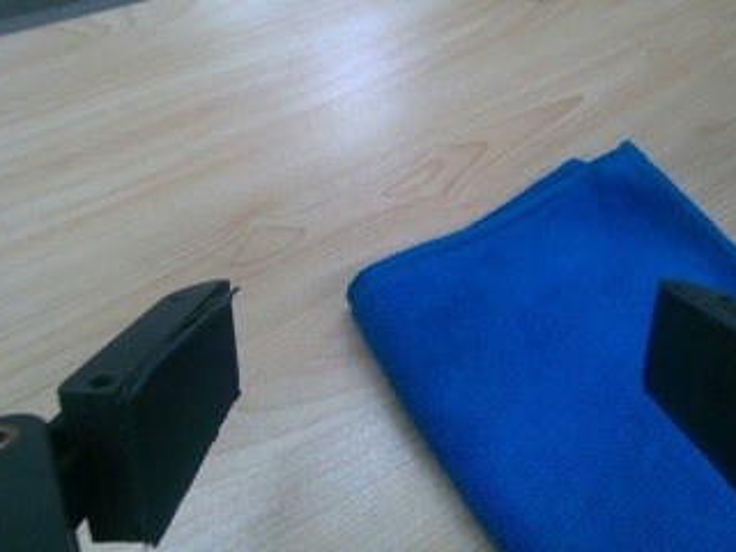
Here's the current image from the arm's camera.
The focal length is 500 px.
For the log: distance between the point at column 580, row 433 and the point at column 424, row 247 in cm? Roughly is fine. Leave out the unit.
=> 8
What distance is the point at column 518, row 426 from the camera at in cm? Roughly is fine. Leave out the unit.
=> 16
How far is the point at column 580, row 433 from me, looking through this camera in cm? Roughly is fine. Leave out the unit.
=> 16
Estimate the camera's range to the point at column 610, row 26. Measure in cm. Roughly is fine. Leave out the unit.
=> 30
